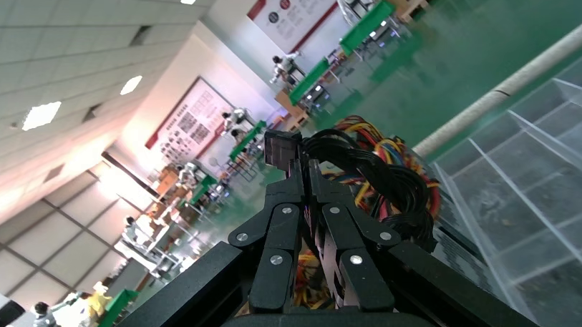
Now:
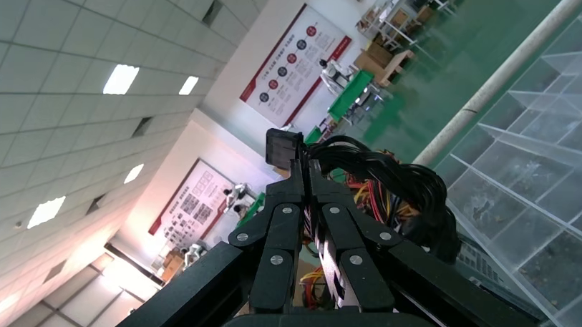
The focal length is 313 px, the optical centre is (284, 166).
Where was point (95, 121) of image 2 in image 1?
[89, 24]
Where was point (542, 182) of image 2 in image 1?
[566, 198]
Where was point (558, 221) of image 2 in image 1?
[571, 250]
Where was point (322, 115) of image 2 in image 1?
[332, 46]
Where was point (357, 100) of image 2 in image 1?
[372, 34]
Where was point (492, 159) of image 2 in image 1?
[513, 153]
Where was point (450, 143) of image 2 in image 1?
[472, 125]
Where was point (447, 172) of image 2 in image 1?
[459, 157]
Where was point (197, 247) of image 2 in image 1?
[192, 166]
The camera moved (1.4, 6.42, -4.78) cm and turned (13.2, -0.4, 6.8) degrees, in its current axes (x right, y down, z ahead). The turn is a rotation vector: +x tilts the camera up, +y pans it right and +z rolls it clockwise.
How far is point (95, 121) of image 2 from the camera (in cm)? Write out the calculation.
Same point in image 1: (89, 24)
Lens distortion: small
With the camera's turn undone = (89, 24) rotated by (-13.2, 0.4, -6.8) degrees = (94, 126)
Parallax in y = 126 - 121 = 5 px, too small to triangulate
Estimated depth ≈ 504.2 cm
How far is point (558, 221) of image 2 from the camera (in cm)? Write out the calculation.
Same point in image 1: (571, 250)
Lens distortion: small
With the camera's turn undone = (571, 250) rotated by (-13.2, 0.4, -6.8) degrees = (612, 295)
Parallax in y = 295 - 221 = 74 px
Pixels from centre = 295 - 166 = 129 px
Depth = (focal length × move down - pixels from centre × move ahead) / parallax = (313 × 6.42 - 129 × (-4.78)) / 74 = (2009.46 - (-616.62)) / 74 = 2626.08 / 74 = 35.5 cm
